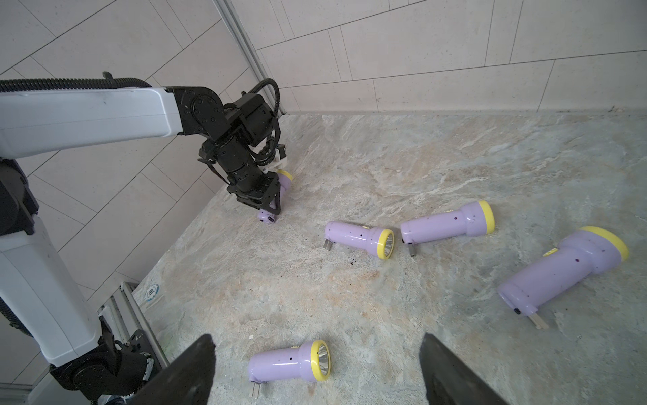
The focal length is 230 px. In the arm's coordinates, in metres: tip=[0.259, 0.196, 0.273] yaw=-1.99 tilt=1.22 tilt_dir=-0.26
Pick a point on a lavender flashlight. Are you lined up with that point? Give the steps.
Lavender flashlight: at (304, 361)
Going straight down, the gripper lands at: (397, 401)
Offset right in the picture ≈ -0.111 m
Offset up in the picture ≈ 0.039 m
Picture right, in the arm's axes = (cos(yaw), sin(yaw)) = (cos(-1.99), sin(-1.99)) = (-0.407, -0.913)
Picture up, in the arm's axes = (-sin(yaw), cos(yaw)) = (0.913, -0.407)
Move = offset right × picture right + offset up × picture up = -0.111 × (-0.407, -0.913) + 0.039 × (0.913, -0.407) = (0.081, 0.085) m
New position = tip + move = (0.259, 0.196) + (0.081, 0.085) = (0.340, 0.281) m
Length of the move = √(0.081² + 0.085²) = 0.117 m
Lined up (within 0.02 m)? 0.117 ≥ 0.02, so no
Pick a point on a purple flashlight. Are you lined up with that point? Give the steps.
Purple flashlight: at (371, 239)
Going straight down, the gripper lands at: (397, 401)
Offset right in the picture ≈ 0.007 m (as if seen from straight overhead; perspective puts the point's pixel left of the landing spot)
Offset up in the picture ≈ 0.190 m
Picture right, in the arm's axes = (cos(yaw), sin(yaw)) = (cos(-1.99), sin(-1.99)) = (-0.407, -0.913)
Picture up, in the arm's axes = (-sin(yaw), cos(yaw)) = (0.913, -0.407)
Move = offset right × picture right + offset up × picture up = 0.007 × (-0.407, -0.913) + 0.190 × (0.913, -0.407) = (0.171, -0.084) m
New position = tip + move = (0.259, 0.196) + (0.171, -0.084) = (0.430, 0.112) m
Length of the move = √(0.171² + (-0.084)²) = 0.191 m
Lined up (within 0.02 m)? 0.191 ≥ 0.02, so no
